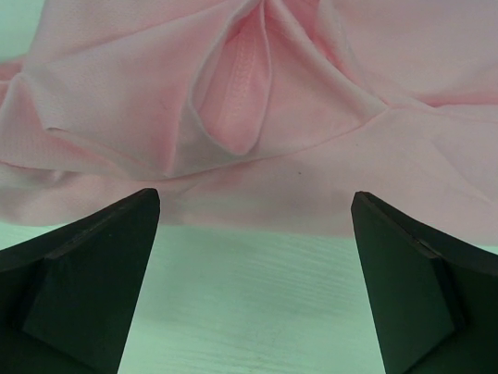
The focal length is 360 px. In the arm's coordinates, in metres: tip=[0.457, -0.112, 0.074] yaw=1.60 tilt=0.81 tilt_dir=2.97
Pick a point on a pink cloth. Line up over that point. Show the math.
Pink cloth: at (260, 75)
Going straight down, the gripper lands at: (240, 179)
Gap right in the picture ≈ 0.011 m
Gap up in the picture ≈ 0.056 m
Picture right, in the arm's axes = (cos(yaw), sin(yaw)) = (cos(1.60), sin(1.60)) = (-0.029, 1.000)
Picture up, in the arm's axes = (-sin(yaw), cos(yaw)) = (-1.000, -0.029)
Move = gap right × picture right + gap up × picture up = 0.011 × (-0.029, 1.000) + 0.056 × (-1.000, -0.029) = (-0.056, 0.009) m
Goal = tip + move = (0.457, -0.112) + (-0.056, 0.009) = (0.401, -0.103) m
Distance to move = √((-0.056)² + 0.009²) = 0.057 m
Lined up to begin with (within 0.02 m)? 0.057 ≥ 0.02, so no
